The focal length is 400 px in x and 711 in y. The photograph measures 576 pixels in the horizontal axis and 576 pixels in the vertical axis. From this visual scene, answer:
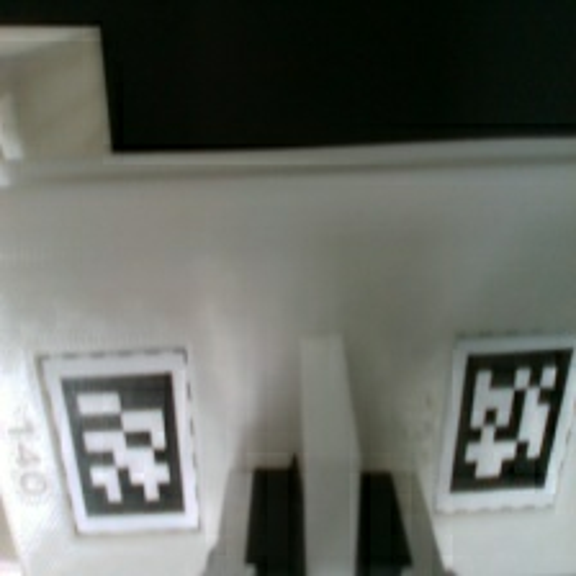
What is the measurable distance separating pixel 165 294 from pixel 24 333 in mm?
26

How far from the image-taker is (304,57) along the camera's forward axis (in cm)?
12.5

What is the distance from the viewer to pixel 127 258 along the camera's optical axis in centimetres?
7.1

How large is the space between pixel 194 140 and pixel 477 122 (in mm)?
90

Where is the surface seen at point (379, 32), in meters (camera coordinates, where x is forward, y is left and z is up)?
(0.124, -0.026, 0.043)

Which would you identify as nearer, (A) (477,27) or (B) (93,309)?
(B) (93,309)

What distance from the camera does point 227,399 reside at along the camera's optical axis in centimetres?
7.8

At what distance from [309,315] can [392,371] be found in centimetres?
1.7

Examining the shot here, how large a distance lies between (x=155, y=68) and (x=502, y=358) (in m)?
0.104

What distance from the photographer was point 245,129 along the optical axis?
0.129m

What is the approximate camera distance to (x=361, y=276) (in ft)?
0.240

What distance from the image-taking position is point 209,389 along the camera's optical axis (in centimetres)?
7.7

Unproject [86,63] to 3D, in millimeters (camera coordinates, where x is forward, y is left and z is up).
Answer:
(116, 59, 35)

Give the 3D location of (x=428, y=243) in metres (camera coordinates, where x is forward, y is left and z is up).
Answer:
(0.072, -0.024, 0.004)

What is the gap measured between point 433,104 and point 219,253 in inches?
3.39

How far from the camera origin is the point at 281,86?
127mm

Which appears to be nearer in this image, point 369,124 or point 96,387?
point 96,387

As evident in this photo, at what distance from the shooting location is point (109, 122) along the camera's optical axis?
0.127 metres

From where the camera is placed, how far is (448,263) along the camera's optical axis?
2.88 inches

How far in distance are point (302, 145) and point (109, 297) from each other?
73 millimetres

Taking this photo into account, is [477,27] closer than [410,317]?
No
